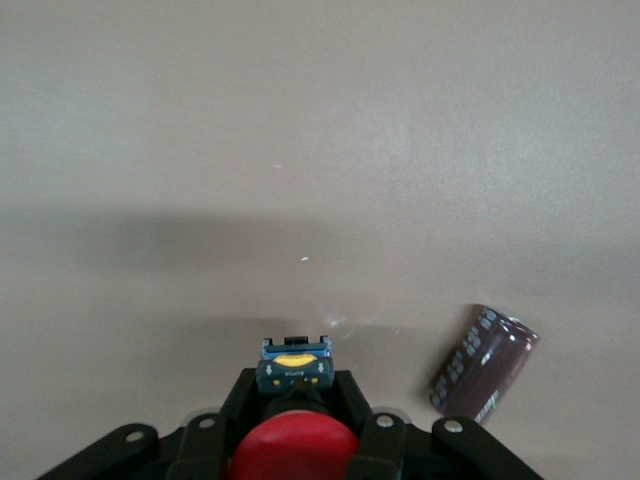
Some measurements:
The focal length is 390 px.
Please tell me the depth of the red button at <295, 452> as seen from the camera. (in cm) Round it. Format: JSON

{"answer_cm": 10}

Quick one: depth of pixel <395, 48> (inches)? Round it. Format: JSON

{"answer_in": 8}

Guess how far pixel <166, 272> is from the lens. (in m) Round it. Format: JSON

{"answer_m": 0.21}

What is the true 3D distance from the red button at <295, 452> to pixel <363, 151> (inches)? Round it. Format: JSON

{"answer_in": 6}

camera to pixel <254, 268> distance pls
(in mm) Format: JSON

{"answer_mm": 208}

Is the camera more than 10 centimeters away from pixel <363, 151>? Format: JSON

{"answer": true}

